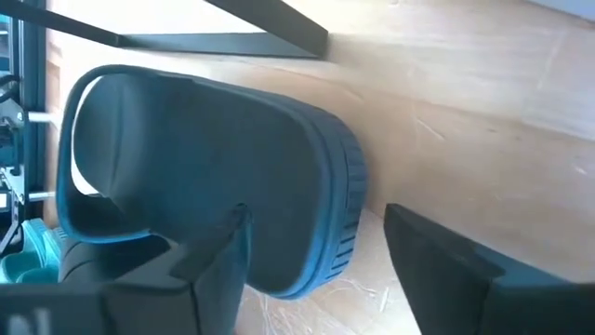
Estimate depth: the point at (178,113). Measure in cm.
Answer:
14.5 cm.
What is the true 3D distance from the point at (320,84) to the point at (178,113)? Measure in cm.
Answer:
6.9 cm.
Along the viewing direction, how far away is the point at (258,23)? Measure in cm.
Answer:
9.7 cm.
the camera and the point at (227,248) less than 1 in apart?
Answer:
No.
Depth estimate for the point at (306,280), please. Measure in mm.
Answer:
106 mm.
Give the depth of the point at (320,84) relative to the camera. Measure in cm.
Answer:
12.9 cm.
